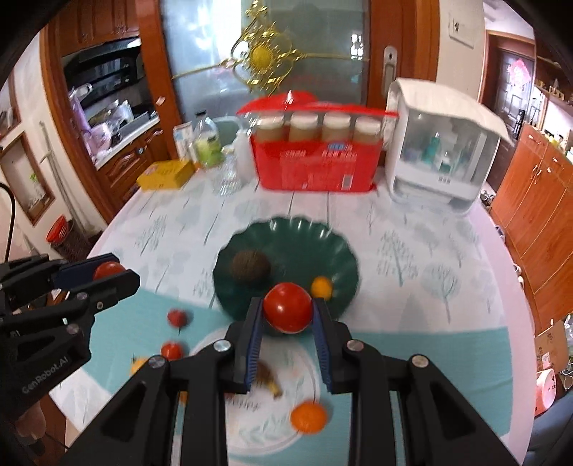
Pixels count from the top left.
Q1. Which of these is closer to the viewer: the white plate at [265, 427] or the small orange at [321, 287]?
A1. The white plate.

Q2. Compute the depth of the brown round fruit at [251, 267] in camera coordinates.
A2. About 32.5 cm.

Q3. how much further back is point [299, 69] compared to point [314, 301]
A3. About 34.6 cm.

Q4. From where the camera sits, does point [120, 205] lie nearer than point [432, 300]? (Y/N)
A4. N.

